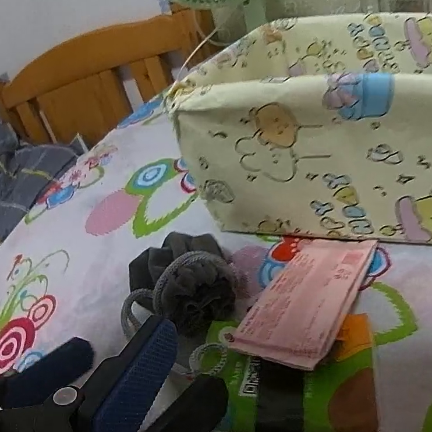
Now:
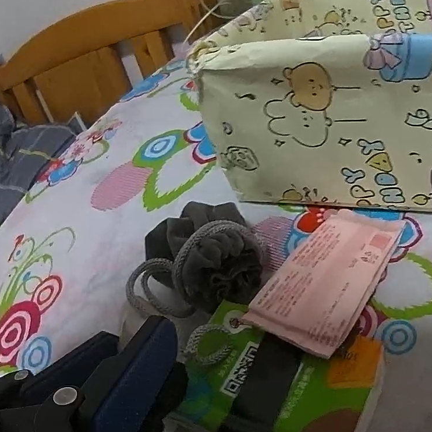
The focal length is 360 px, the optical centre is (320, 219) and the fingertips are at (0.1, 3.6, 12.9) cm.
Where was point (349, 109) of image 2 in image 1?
[314, 145]
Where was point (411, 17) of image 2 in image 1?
[390, 47]
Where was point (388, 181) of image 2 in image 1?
[356, 213]
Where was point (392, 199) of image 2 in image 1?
[361, 231]
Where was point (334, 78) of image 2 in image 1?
[297, 118]
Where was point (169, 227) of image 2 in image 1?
[150, 256]
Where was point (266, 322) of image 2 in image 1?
[249, 347]
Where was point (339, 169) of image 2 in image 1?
[308, 202]
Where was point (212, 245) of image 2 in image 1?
[188, 274]
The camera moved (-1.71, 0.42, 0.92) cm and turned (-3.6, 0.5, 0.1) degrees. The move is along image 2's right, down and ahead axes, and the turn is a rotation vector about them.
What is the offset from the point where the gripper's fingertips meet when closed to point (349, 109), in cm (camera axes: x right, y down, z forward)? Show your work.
In image 1: (314, 145)
Lens distortion: small
With the camera's turn undone = (314, 145) rotated by (3.6, -0.5, -0.1) degrees = (311, 121)
Disparity in x = 311 - 349 = -38 px
Pixels from centre = 311 - 320 = -9 px
Depth = (focal length * move right - pixels from centre * move ahead) / disparity = (360 * (-1.71) - (-9) * 0.92) / (-38) = (-615.6 - (-8.28)) / (-38) = -607.32 / (-38) = 16.0 cm
Right of the camera ~ 1.3 cm
Down from the camera ~ -5.1 cm
Offset = (right, down, depth) - fingertips = (1.3, -5.1, 16.0) - (0.1, 3.6, 12.9) = (1.2, -8.7, 3.1) cm
Would the fingertips close on that exact spot? no
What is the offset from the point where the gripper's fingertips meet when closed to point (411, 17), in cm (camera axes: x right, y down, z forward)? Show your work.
In image 1: (390, 47)
Lens distortion: too large to triangulate
Estimated depth ~ 23.6 cm
Right of the camera ~ 6.9 cm
Down from the camera ~ -15.4 cm
Offset = (right, down, depth) - fingertips = (6.9, -15.4, 23.6) - (0.1, 3.6, 12.9) = (6.8, -19.0, 10.7) cm
Would the fingertips close on that exact spot? no
